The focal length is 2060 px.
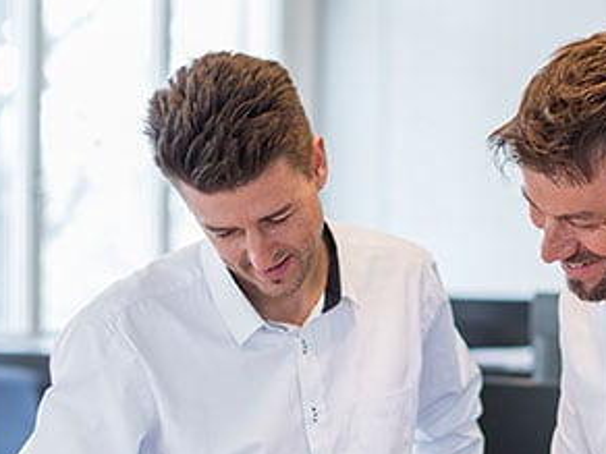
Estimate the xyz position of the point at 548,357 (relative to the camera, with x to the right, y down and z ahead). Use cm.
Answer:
(54, 29, 453)

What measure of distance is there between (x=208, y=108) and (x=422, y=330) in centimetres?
58

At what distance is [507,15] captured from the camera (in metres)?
9.28

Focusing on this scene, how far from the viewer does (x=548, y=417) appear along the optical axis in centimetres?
394

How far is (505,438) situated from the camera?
13.1ft

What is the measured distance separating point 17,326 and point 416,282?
18.9 ft

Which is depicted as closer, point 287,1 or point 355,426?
point 355,426

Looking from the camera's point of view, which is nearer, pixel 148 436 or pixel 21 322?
pixel 148 436

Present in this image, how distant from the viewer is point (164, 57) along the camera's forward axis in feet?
30.5

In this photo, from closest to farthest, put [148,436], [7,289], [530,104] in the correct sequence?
[530,104]
[148,436]
[7,289]

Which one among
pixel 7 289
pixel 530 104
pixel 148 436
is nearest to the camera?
pixel 530 104

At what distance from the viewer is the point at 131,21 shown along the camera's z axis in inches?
363

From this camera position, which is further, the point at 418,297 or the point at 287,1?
the point at 287,1

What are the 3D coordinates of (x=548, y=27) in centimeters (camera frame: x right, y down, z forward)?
(109, -88, 916)

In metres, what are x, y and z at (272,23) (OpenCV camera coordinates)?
(-0.14, -0.96, 9.84)

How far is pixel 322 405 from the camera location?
9.69 feet

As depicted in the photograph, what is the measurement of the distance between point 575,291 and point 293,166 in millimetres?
462

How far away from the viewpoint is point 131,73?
9186mm

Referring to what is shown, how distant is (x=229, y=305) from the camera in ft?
9.65

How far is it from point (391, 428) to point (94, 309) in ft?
1.53

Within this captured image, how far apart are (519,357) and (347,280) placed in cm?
368

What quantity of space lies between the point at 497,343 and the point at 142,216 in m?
2.84

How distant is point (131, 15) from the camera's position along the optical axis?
9.21 metres
